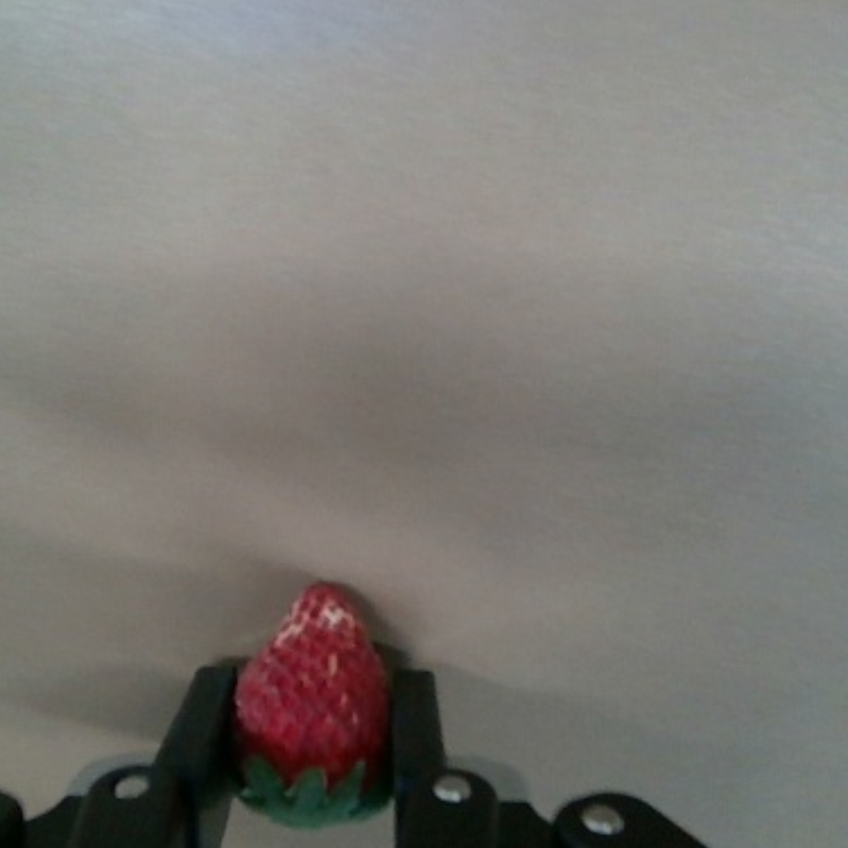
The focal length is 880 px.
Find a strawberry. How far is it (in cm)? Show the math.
Location: (313, 699)
Edge pixels: (312, 584), (312, 824)
Size in the image = 824 - 584 = 240 px
Actual size ≈ 3.9 cm
Depth = focal length * actual size / size in the image = 880 * 3.9 / 240 = 14.3 cm
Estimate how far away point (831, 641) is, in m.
0.161
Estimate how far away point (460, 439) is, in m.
0.151
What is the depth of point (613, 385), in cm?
14.8
